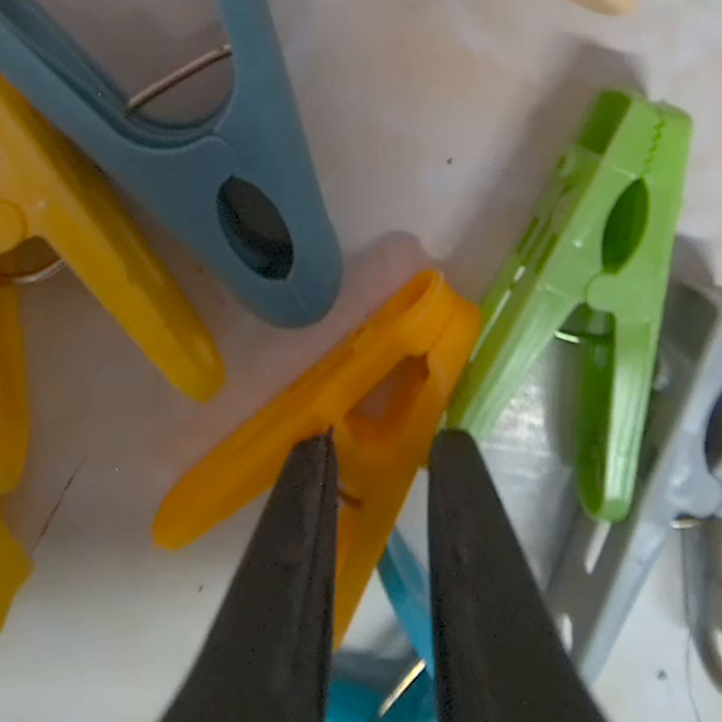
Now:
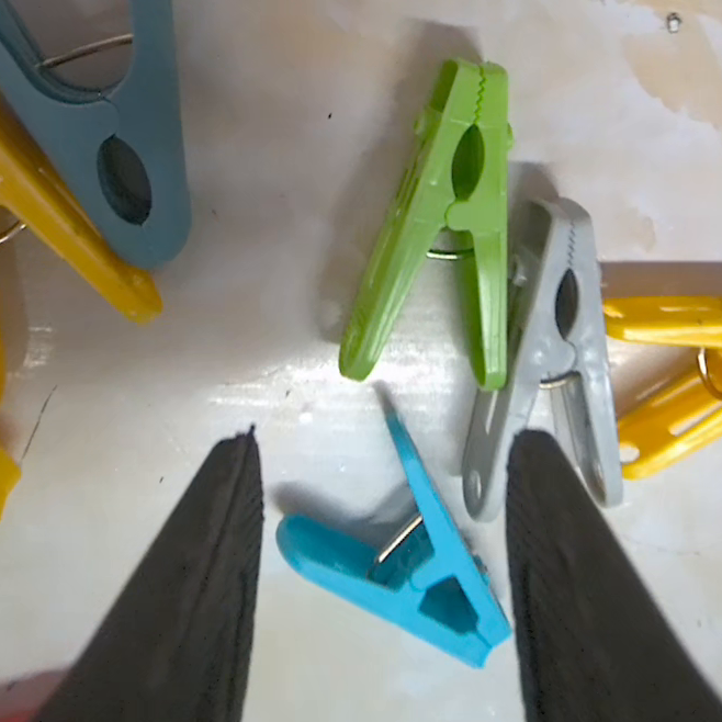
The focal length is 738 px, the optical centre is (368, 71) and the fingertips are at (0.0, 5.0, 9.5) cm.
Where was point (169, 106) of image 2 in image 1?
[260, 133]
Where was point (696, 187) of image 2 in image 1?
out of view
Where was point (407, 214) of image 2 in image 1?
[538, 279]
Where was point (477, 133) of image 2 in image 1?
[643, 189]
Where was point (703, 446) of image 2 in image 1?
out of view
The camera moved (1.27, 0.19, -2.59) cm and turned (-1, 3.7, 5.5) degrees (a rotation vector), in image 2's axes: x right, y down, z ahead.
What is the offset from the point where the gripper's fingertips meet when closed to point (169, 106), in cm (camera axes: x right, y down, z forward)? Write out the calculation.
Match in image 1: (260, 133)
Lens distortion: small
Corrected for the turn = (260, 133) rotated by (1, -3.7, -5.5) degrees = (217, 133)
Parallax in x = 217 - 169 = 48 px
Pixels from centre = 217 - 368 = -151 px
Depth = (focal length * move right - pixels from centre * move ahead) / parallax = (738 * 1.27 - (-151) * (-2.59)) / 48 = (937.26 - 391.09) / 48 = 546.17 / 48 = 11.4 cm
Right of the camera = (x - centre x) * depth / focal length = (169 - 368) * 11.4 / 738 = -3.1 cm
Down from the camera = (y - centre y) * depth / focal length = (106 - 71) * 11.4 / 738 = 0.5 cm
From the fingertips = (right, down, depth) - fingertips = (-3.1, 0.5, 11.4) - (0.0, 5.0, 9.5) = (-3.1, -4.5, 1.9) cm
Would closing now pinch that exact spot? no
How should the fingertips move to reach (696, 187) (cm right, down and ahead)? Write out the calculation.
Match in image 1: out of view, so can't triangulate
Depth: about 14.8 cm
Right of the camera = (x - centre x) * depth / focal length = (696 - 368) * 14.8 / 738 = 6.6 cm
Down from the camera = (y - centre y) * depth / focal length = (187 - 71) * 14.8 / 738 = 2.3 cm
From the fingertips = (right, down, depth) - fingertips = (6.6, 2.3, 14.8) - (0.0, 5.0, 9.5) = (6.6, -2.7, 5.3) cm
Would closing now pinch that exact spot? no
